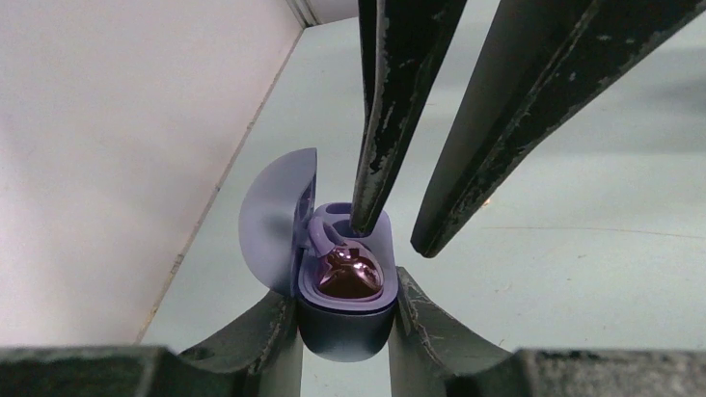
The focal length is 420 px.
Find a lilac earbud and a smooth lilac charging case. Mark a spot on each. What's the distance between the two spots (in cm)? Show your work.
Lilac earbud: at (348, 272), depth ≈ 11.0 cm
Smooth lilac charging case: at (328, 314), depth ≈ 9.7 cm
Offset in the image plane ≈ 1.0 cm
Depth offset = 11.0 - 9.7 = 1.3 cm
Straight-line distance = √(offset in the image plane² + depth offset²) = √(1.0² + 1.3²) = 1.6 cm
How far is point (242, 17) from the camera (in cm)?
72.0
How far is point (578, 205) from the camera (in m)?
0.410
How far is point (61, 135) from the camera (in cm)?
49.4
